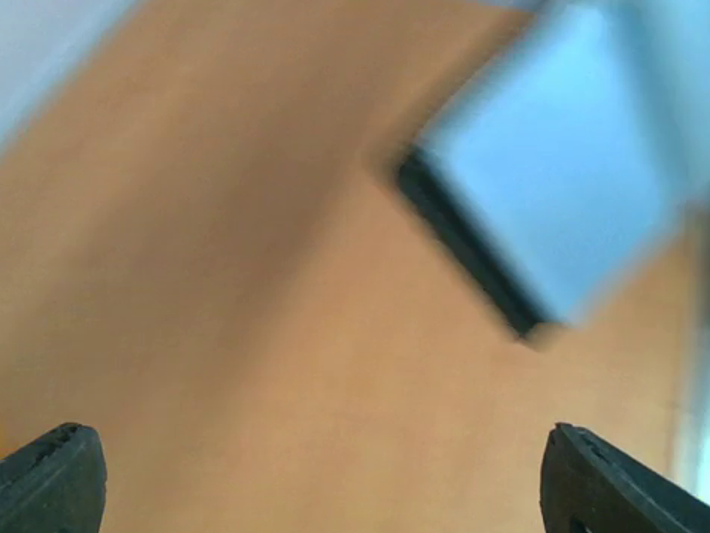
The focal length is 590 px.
Prompt: How far back from the lens is the point at (x=345, y=320), in meters? Number only.
Response: 0.502

Prompt: Looking at this photo, what's the depth of the point at (x=652, y=375), in meters? Number only.
Response: 0.488

Prompt: Where along the depth axis is the point at (x=543, y=220), counting from the camera, in meters? Number only.
Response: 0.179

Prompt: Give an estimate of the distance between the point at (x=321, y=127) and the point at (x=652, y=375). Use meters. Number only.
Response: 0.384

Prompt: From the camera, how far is the point at (x=321, y=127), in meters? Number only.
Response: 0.614

Prompt: What is the Euclidean distance between the point at (x=630, y=208) and the point at (x=270, y=235), in meters? Number only.
Response: 0.385

Prompt: How far back from the lens is the point at (x=630, y=208), in meters? Number only.
Response: 0.196

